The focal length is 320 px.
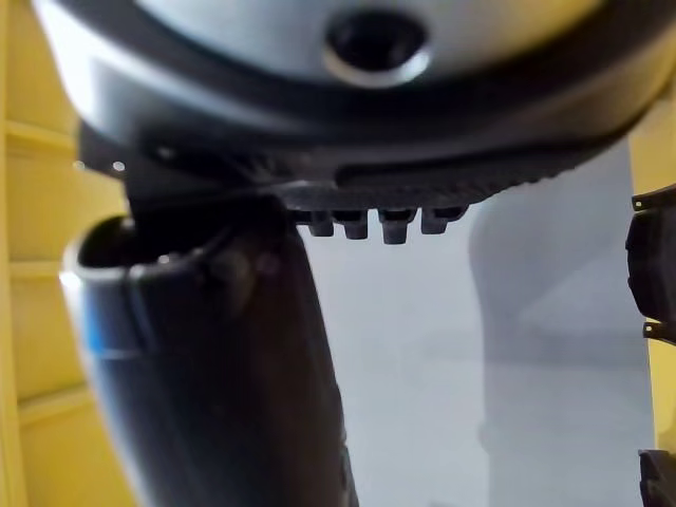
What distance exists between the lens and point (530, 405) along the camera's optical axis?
15.7 cm

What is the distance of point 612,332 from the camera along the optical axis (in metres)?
0.142

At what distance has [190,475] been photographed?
61 mm

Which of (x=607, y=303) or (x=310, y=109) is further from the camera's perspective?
(x=607, y=303)

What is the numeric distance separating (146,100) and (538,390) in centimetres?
18.6

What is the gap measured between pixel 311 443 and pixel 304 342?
0.91 inches

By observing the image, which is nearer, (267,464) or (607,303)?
(267,464)

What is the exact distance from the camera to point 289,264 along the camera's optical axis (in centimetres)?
6.0

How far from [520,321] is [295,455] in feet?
0.435

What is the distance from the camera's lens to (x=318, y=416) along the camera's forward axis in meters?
0.071

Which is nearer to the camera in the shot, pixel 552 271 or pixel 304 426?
pixel 304 426

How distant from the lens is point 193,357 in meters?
0.051

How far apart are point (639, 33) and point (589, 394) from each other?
6.08 inches

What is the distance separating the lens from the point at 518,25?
1.82 inches

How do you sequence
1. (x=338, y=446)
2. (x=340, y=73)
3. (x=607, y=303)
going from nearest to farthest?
(x=340, y=73) → (x=338, y=446) → (x=607, y=303)

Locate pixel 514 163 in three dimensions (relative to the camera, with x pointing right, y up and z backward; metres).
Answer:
(0.032, 0.018, -0.061)

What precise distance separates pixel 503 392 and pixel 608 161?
0.118 metres

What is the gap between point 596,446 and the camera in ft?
0.483

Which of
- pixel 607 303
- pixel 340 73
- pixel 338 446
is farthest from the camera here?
pixel 607 303

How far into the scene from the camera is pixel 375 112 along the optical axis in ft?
0.178

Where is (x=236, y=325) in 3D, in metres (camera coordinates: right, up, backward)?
(-0.018, -0.011, -0.053)

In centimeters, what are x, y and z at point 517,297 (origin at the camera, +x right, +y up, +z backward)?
(8.5, -1.9, -15.9)
